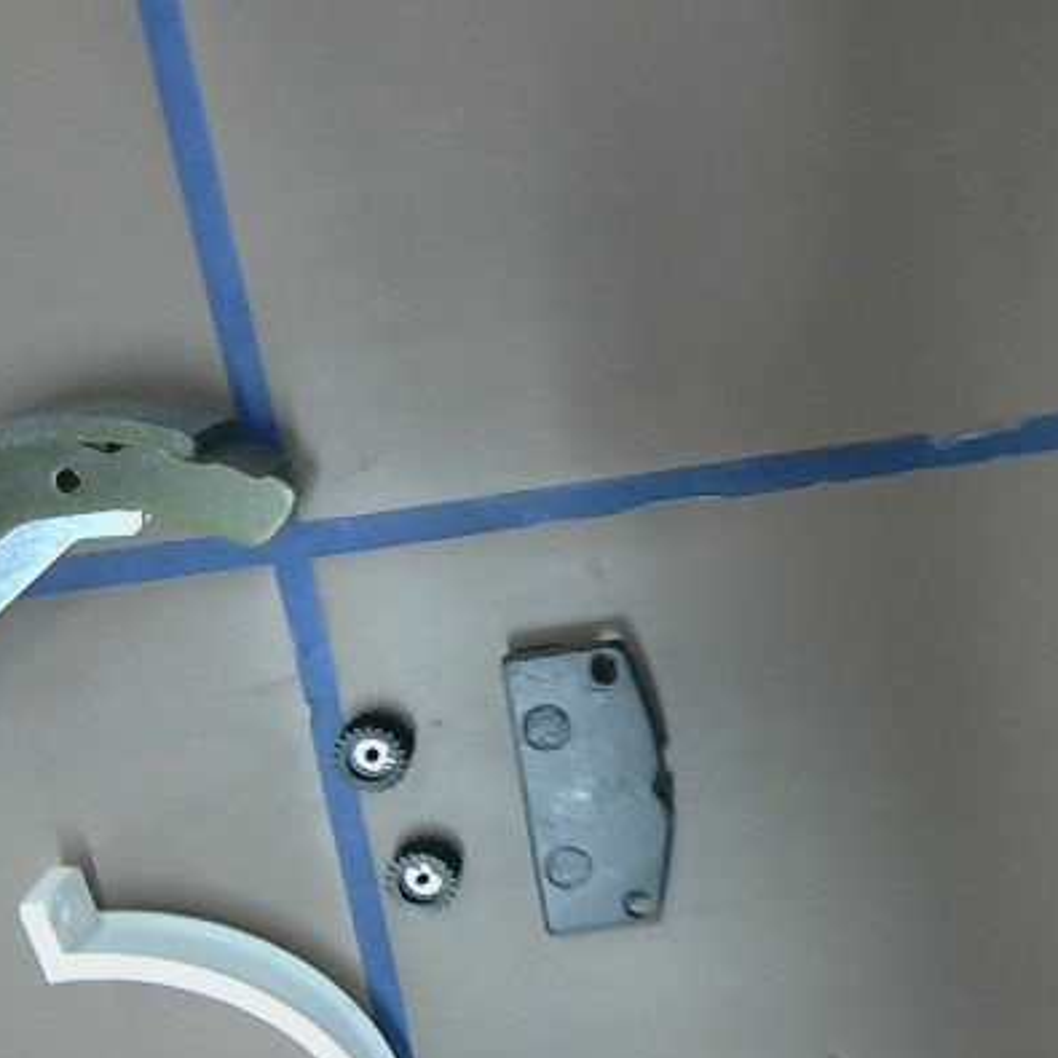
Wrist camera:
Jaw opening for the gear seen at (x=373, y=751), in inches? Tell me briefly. In reality, the gear seen at (x=373, y=751) is 0.8 inches wide.
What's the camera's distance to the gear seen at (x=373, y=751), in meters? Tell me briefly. Along the camera's viewing axis, the gear seen at (x=373, y=751) is 0.356 meters out.
